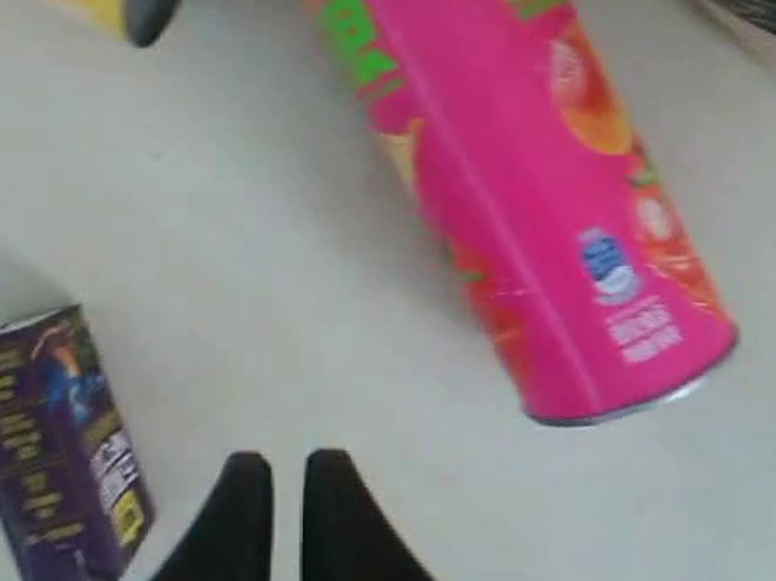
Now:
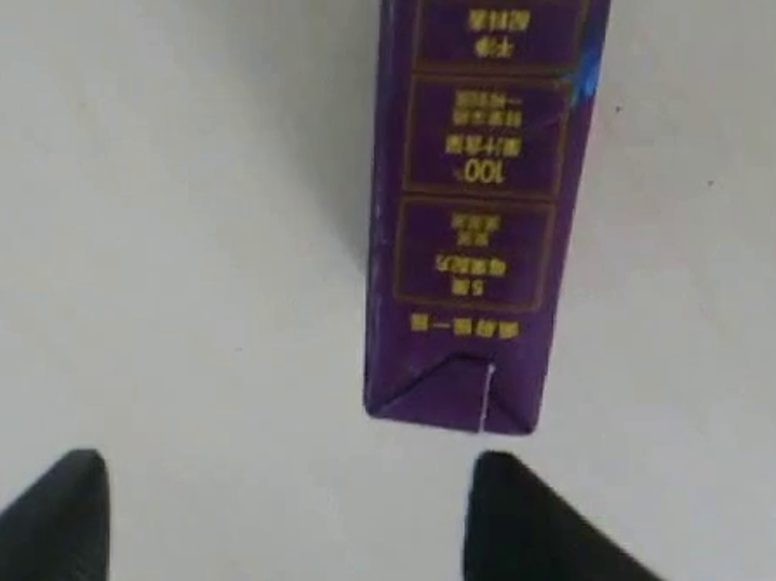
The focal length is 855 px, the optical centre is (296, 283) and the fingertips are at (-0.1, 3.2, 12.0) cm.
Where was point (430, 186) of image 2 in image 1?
[5, 468]
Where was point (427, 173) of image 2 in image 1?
[1, 462]
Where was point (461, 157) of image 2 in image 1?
[14, 449]
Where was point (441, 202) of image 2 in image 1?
[13, 474]
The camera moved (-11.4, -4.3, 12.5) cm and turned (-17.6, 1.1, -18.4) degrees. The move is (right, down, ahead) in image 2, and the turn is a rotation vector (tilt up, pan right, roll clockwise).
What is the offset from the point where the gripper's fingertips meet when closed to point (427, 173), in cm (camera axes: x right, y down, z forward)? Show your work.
Same point in image 1: (1, 462)
Lens distortion: small
Without the rotation = (1, 462) rotated by (17.6, -1.1, 18.4) degrees = (-17, 96)
Parallax in x = -17 − 427 = -444 px
Pixels from centre = -17 − 296 = -313 px
Depth = (focal length × move right − pixels from centre × move ahead) ÷ parallax = (855 × (-11.4) − (-313) × 12.5) ÷ (-444) = (-9747 − (-3912.5)) ÷ (-444) = -5834.5 ÷ (-444) = 13.1 cm
Right of the camera = (x − centre x) × depth ÷ focal length = (427 − 296) × 13.1 ÷ 855 = 2.0 cm
Down from the camera = (y − centre y) × depth ÷ focal length = (173 − 283) × 13.1 ÷ 855 = -1.7 cm
Offset = (right, down, depth) − fingertips = (2.0, -1.7, 13.1) − (-0.1, 3.2, 12.0) = (2.1, -4.9, 1.1) cm
Between the fingers? no
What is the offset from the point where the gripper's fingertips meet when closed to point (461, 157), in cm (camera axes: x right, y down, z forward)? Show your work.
Same point in image 1: (14, 449)
Lens distortion: small
Without the rotation = (14, 449) rotated by (17.6, -1.1, 18.4) degrees = (-2, 87)
Parallax in x = -2 − 461 = -463 px
Pixels from centre = -2 − 296 = -298 px
Depth = (focal length × move right − pixels from centre × move ahead) ÷ parallax = (855 × (-11.4) − (-298) × 12.5) ÷ (-463) = (-9747 − (-3725)) ÷ (-463) = -6022 ÷ (-463) = 13.0 cm
Right of the camera = (x − centre x) × depth ÷ focal length = (461 − 296) × 13.0 ÷ 855 = 2.5 cm
Down from the camera = (y − centre y) × depth ÷ focal length = (157 − 283) × 13.0 ÷ 855 = -1.9 cm
Offset = (right, down, depth) − fingertips = (2.5, -1.9, 13.0) − (-0.1, 3.2, 12.0) = (2.6, -5.1, 1.0) cm
Between the fingers? no
